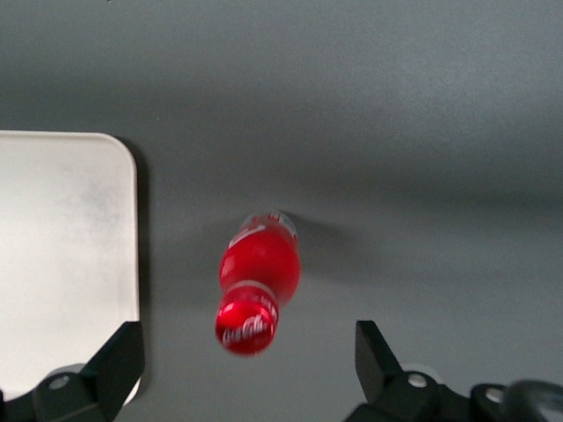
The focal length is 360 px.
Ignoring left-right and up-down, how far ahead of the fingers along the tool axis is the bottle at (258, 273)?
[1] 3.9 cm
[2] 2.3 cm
[1] 3.9 cm

